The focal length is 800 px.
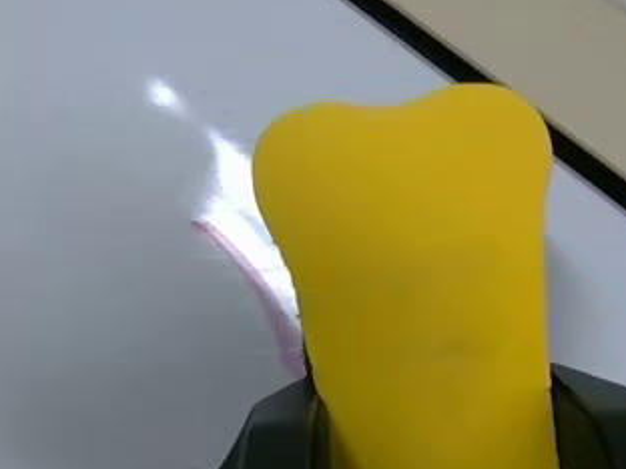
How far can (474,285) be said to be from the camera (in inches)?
3.56

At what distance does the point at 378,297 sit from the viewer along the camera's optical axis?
0.299 ft

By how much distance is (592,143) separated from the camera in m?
0.140

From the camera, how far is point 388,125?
0.326ft

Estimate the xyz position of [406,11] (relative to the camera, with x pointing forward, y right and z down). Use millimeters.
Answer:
(154, 18, -42)

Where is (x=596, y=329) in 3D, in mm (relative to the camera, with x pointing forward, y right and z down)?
(125, 46, 15)

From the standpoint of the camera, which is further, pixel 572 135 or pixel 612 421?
pixel 572 135

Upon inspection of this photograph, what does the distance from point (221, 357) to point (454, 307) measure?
0.056 meters

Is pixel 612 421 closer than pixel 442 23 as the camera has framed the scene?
Yes

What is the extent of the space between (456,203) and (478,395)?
0.91 inches

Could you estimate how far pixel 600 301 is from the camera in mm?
126

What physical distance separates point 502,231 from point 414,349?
0.058ft

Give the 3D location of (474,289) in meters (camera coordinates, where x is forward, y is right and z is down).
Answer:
(0.090, 0.019, 0.006)

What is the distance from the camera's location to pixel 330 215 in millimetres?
96

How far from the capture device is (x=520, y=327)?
8.9cm

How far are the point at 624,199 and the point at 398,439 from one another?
0.240 feet

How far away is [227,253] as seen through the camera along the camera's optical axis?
0.462 feet

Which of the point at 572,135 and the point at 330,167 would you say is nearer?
the point at 330,167

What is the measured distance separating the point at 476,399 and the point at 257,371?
0.176 feet

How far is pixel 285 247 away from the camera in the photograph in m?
0.095
